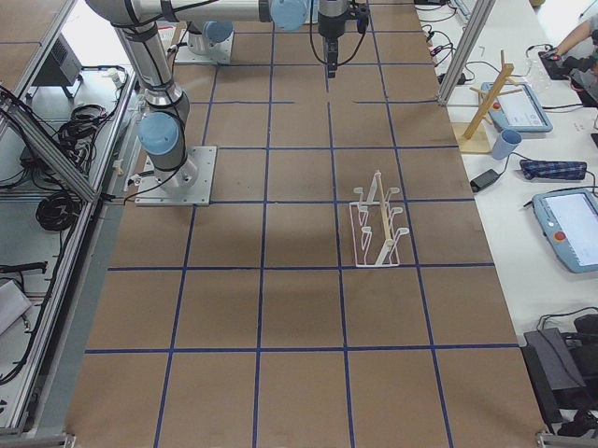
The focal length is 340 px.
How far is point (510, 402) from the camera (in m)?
0.875
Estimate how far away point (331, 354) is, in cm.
93.8
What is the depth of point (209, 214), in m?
1.156
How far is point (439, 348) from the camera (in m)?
0.940
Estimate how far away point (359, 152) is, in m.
1.292
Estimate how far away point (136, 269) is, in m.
1.061
